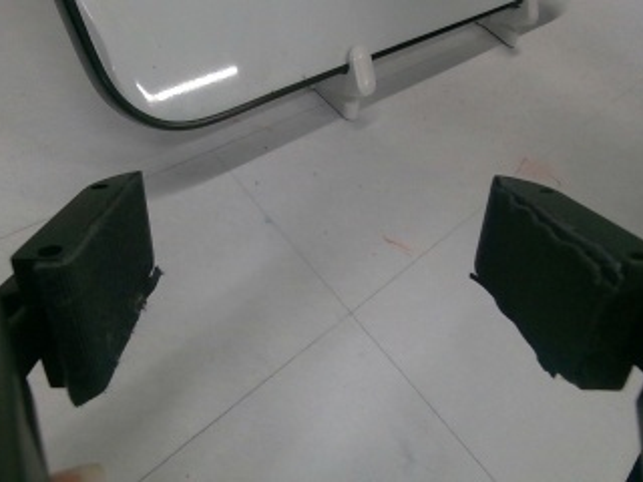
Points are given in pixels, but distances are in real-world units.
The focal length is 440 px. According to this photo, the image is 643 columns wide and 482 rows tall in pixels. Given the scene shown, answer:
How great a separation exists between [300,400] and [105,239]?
3.58 inches

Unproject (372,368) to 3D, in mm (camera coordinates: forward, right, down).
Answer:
(156, 18, 45)

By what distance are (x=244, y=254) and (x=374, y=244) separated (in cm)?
5.7

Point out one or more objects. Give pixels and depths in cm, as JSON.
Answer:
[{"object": "small white clip", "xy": [356, 71], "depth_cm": 20.0}]

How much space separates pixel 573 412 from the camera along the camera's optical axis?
0.567 ft

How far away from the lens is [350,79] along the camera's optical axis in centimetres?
20.3

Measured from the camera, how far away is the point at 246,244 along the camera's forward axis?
167 millimetres

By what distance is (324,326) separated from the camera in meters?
0.159

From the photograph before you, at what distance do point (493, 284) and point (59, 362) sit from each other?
0.278 ft

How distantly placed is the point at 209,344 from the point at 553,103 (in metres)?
0.271

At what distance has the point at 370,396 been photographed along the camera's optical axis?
5.91 inches

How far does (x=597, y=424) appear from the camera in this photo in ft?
0.569

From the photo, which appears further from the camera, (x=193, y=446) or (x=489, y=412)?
(x=489, y=412)

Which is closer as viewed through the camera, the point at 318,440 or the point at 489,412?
the point at 318,440

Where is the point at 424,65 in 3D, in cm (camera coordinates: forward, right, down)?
(27.3, 6.3, -10.8)

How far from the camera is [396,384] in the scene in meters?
0.156

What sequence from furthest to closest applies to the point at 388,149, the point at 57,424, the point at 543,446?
the point at 388,149, the point at 543,446, the point at 57,424

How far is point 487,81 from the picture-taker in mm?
285
